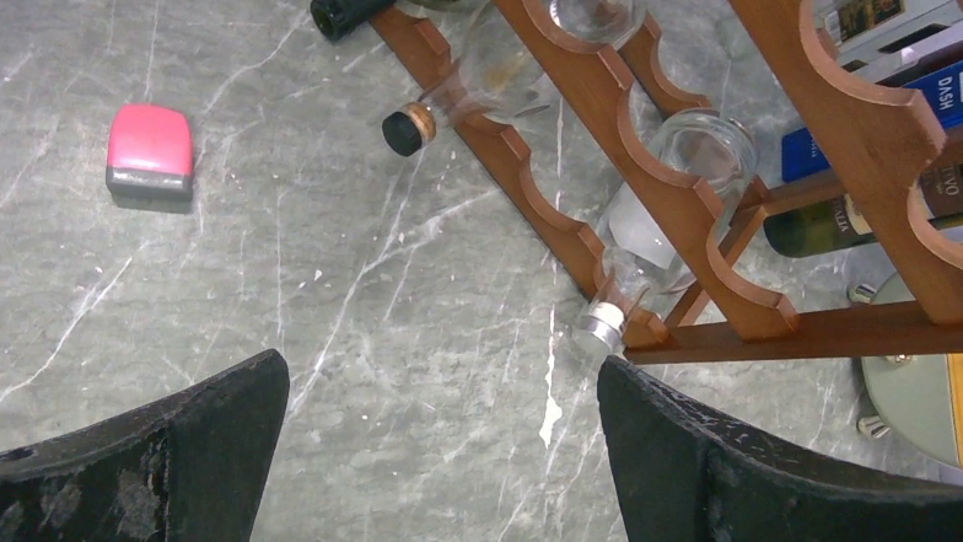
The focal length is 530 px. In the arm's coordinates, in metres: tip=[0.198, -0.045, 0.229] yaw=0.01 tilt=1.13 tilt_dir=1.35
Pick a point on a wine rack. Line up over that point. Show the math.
Wine rack: pixel (875, 128)
Spot straight below the gripper: (302, 379)
Error right in the picture ≈ 0.191 m
Error up in the picture ≈ 0.106 m
Picture right, in the arm's axes = (cos(yaw), sin(yaw)) = (cos(0.01), sin(0.01)) = (1.000, 0.010)
Picture up, in the arm's axes = (-sin(yaw), cos(yaw)) = (-0.010, 1.000)
Move = error right × picture right + error up × picture up = 0.191 × (1.000, 0.010) + 0.106 × (-0.010, 1.000) = (0.190, 0.108) m
Target = tip + move = (0.198, -0.045) + (0.190, 0.108) = (0.388, 0.063) m
Length of the move = √(0.190² + 0.108²) = 0.219 m
Lined up to begin with (within 0.02 m)? 0.219 ≥ 0.02, so no
